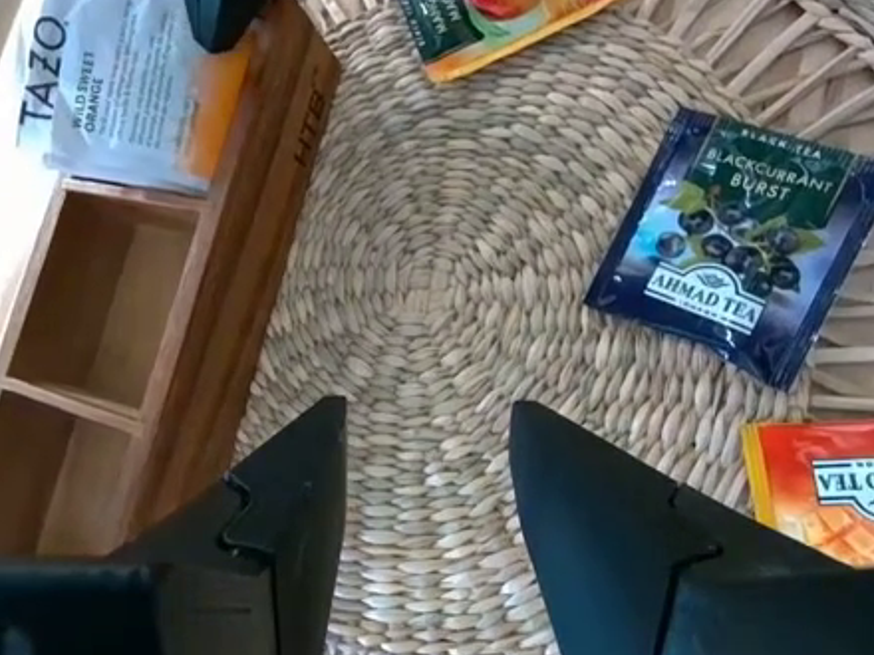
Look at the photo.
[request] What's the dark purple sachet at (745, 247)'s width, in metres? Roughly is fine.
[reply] 0.06 m.
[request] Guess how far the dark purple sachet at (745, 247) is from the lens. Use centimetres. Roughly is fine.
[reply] 19 cm.
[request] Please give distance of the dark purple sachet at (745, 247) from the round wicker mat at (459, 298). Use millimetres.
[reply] 90 mm.
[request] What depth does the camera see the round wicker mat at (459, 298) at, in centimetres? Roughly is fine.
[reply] 23 cm.
